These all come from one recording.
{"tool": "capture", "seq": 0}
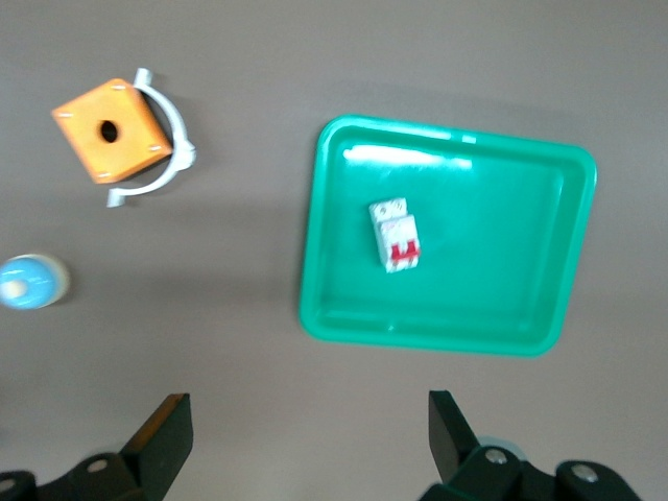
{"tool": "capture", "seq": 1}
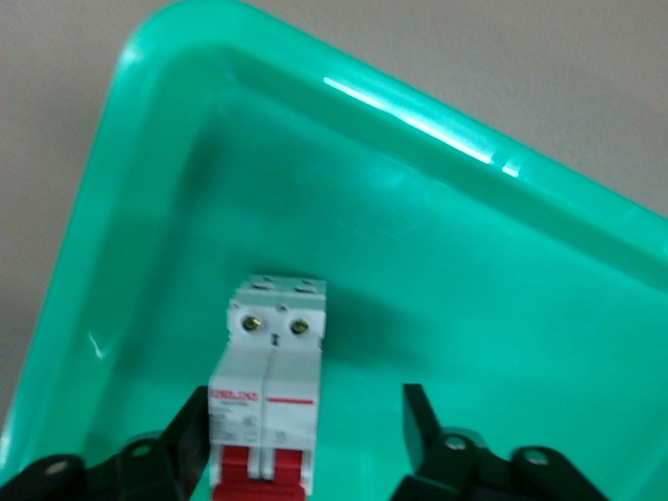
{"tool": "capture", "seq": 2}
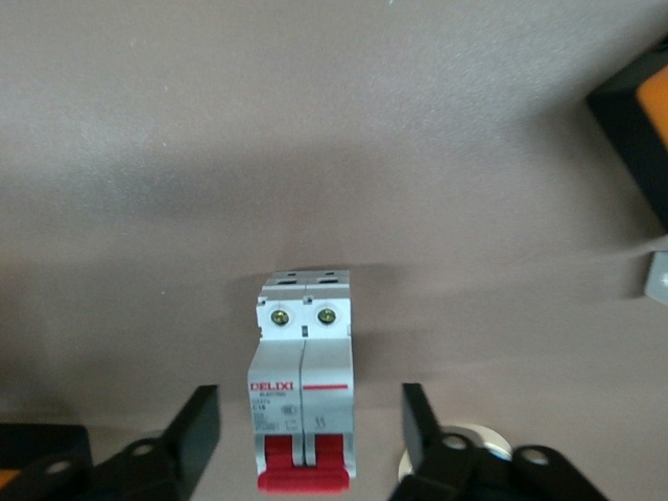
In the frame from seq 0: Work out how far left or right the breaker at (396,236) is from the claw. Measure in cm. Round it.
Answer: right by 8 centimeters
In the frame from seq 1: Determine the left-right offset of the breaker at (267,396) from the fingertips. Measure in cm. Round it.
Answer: left by 1 centimeter
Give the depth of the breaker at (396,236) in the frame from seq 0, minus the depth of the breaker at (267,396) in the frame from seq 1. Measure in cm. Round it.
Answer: 30 centimeters
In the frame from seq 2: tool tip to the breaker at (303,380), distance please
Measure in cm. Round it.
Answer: roughly 3 centimeters
